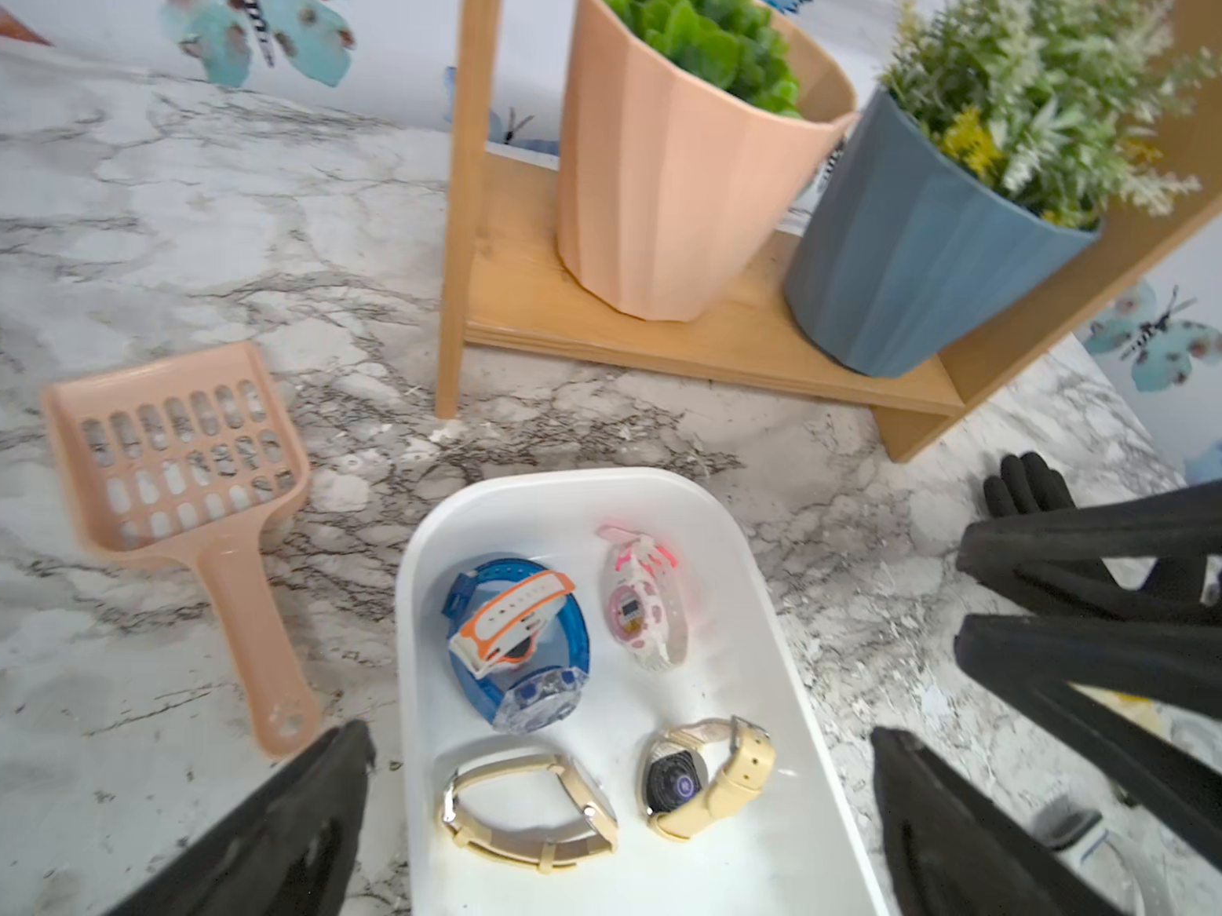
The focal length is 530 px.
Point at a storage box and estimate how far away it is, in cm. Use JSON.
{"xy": [564, 479], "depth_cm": 25.0}
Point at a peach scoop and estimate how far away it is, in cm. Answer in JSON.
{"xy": [180, 479], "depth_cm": 25.8}
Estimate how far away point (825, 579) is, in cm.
35.1
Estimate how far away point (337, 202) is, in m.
0.388
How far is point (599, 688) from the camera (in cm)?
26.7
